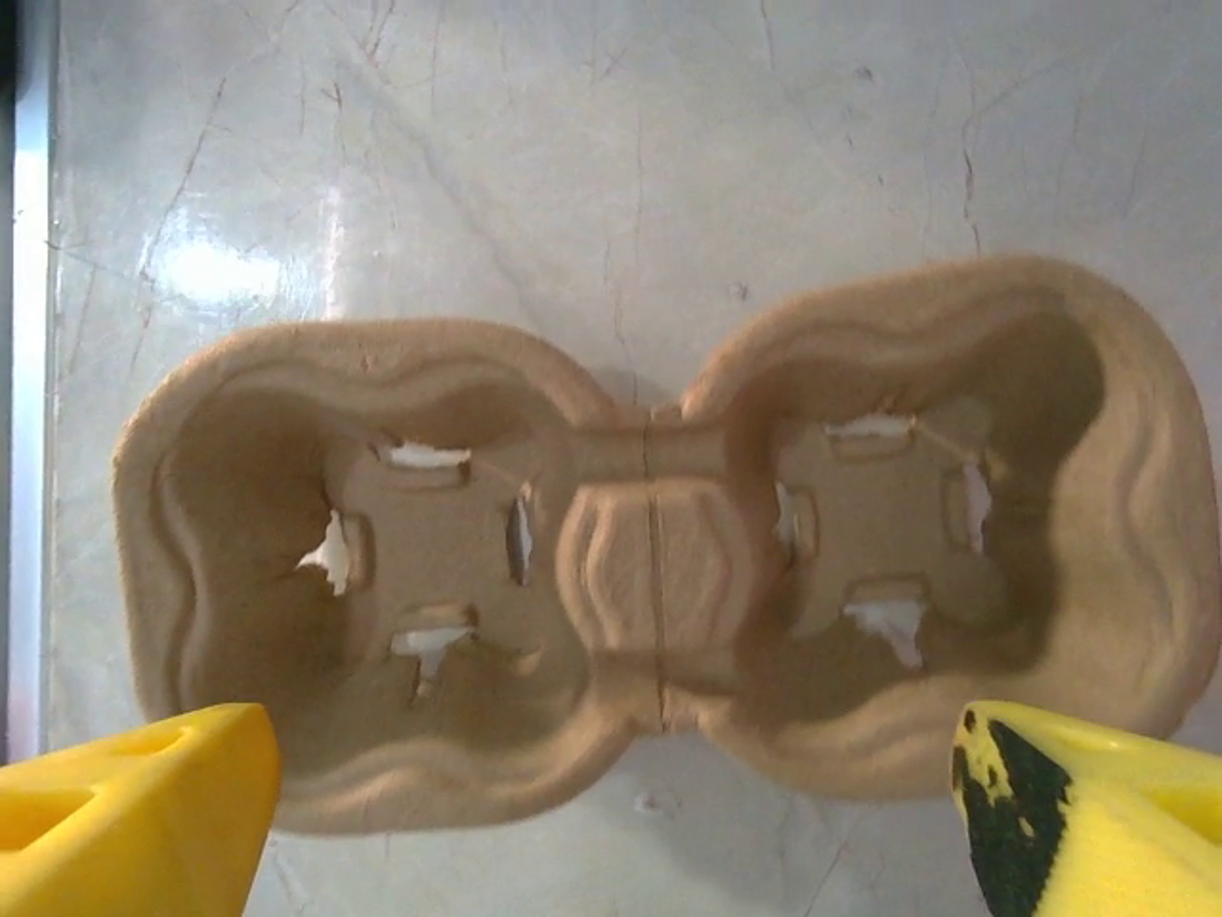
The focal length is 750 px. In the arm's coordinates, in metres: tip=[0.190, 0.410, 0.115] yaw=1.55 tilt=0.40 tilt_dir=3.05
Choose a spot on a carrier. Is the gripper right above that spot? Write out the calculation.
Carrier: pixel (650, 554)
Where the gripper would land: (602, 616)
Offset right in the picture ≈ 0.010 m
Offset up in the picture ≈ 0.013 m
Picture right, in the arm's axes = (cos(yaw), sin(yaw)) = (cos(1.55), sin(1.55)) = (0.021, 1.000)
Picture up, in the arm's axes = (-sin(yaw), cos(yaw)) = (-1.000, 0.021)
Move = offset right × picture right + offset up × picture up = 0.010 × (0.021, 1.000) + 0.013 × (-1.000, 0.021) = (-0.013, 0.010) m
Target = tip + move = (0.190, 0.410) + (-0.013, 0.010) = (0.177, 0.420) m
Length of the move = √((-0.013)² + 0.010²) = 0.016 m
Lined up (within 0.02 m)? 0.016 < 0.02, so yes
